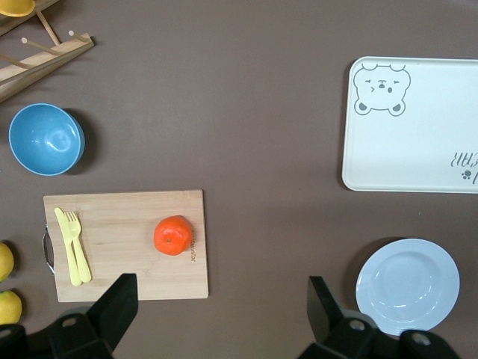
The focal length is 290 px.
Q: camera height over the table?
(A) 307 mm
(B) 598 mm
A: B
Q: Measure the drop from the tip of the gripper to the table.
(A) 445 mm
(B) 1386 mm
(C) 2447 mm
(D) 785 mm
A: A
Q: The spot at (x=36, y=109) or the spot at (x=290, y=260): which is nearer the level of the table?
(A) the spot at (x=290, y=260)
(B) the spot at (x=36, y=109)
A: A
